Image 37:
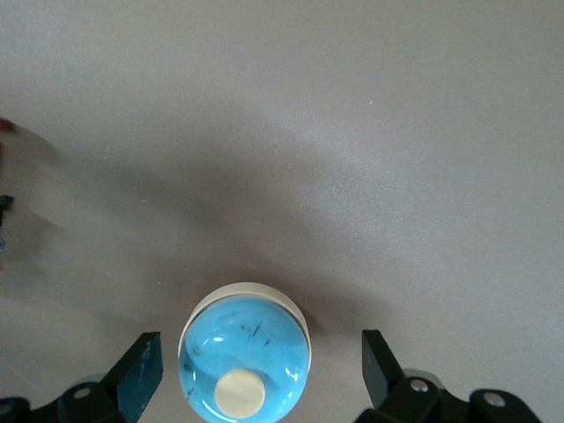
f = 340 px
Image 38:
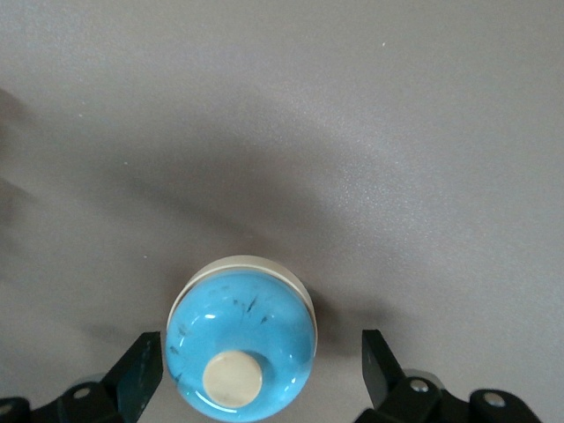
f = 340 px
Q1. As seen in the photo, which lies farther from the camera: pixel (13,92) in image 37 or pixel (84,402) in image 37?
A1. pixel (13,92) in image 37

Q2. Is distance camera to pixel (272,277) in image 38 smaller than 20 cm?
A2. Yes.

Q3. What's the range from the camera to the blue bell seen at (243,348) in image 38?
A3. It's roughly 11.5 cm from the lens.

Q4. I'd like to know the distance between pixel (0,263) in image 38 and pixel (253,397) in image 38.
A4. About 12.7 cm apart.

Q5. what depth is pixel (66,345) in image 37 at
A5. Estimated at 16.9 cm.

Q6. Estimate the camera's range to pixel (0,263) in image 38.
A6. Maybe 14.9 cm.

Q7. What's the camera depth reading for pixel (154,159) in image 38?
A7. 14.5 cm or so.

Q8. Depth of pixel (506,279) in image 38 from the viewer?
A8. 15.2 cm.

